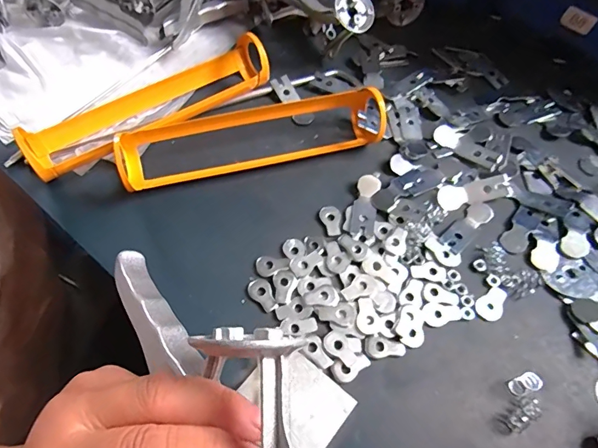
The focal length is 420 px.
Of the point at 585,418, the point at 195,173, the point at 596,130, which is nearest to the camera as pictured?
the point at 585,418

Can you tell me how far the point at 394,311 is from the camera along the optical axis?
0.342 meters

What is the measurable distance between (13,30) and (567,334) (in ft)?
2.062

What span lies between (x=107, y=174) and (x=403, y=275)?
0.285 meters

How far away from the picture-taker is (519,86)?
0.474 meters

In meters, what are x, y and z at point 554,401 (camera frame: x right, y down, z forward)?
(0.183, 0.128, 0.322)

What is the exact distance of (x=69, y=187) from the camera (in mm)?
382

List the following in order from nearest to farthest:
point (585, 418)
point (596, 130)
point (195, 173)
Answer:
point (585, 418) → point (195, 173) → point (596, 130)

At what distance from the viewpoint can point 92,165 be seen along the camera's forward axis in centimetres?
39.4

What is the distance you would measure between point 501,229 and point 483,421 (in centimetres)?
16.1

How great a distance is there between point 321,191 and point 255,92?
0.136 metres

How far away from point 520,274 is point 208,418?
0.302 meters

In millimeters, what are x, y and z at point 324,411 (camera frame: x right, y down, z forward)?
(17, 133, 303)

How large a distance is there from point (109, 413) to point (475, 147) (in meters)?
0.392

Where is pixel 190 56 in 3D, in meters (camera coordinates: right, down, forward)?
(-0.123, -0.190, 0.469)

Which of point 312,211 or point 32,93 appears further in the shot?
point 32,93

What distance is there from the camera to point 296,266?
13.88 inches

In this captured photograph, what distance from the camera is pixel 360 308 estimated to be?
1.114 feet

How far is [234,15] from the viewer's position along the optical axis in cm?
49.4

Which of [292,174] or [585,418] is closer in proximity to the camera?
[585,418]

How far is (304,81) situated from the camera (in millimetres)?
455

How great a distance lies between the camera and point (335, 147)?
0.422 meters
